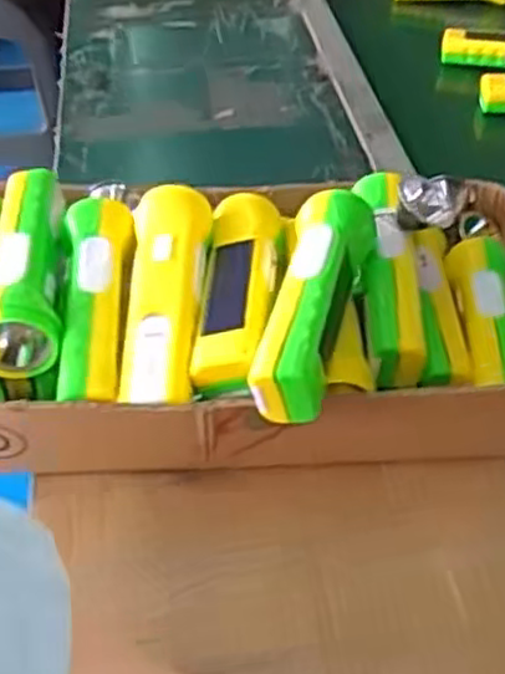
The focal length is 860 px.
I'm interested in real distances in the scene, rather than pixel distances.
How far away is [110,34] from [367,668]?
803 millimetres

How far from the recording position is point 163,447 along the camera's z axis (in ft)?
1.694

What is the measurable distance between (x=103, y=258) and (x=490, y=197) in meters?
0.293

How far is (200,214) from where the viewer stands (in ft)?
1.838

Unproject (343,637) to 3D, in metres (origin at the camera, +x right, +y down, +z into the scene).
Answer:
(0.050, 0.162, 0.467)

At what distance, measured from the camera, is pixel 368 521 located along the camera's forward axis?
509mm

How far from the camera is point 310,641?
46.5 centimetres

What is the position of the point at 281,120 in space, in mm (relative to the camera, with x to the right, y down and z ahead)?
(31, -226, 890)

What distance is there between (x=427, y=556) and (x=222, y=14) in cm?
76.4

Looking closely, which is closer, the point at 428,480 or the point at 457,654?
the point at 457,654

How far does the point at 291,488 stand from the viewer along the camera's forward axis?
52.9cm

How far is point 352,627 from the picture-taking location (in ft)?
1.542

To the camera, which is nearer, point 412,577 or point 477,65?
point 412,577

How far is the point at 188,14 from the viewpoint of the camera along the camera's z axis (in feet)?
3.486

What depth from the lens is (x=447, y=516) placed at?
0.512 metres

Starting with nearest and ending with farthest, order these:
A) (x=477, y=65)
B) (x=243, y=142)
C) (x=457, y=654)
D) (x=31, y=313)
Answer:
(x=457, y=654) → (x=31, y=313) → (x=243, y=142) → (x=477, y=65)

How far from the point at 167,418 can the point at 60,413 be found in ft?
0.195

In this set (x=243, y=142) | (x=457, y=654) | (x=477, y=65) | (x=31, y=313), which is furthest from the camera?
(x=477, y=65)

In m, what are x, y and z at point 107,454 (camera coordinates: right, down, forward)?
(-0.086, 0.070, 0.526)

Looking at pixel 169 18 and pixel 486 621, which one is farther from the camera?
pixel 169 18

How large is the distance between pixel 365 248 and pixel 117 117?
40.8 centimetres

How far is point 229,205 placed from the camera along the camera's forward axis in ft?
1.937

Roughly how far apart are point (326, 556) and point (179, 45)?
73.0 cm
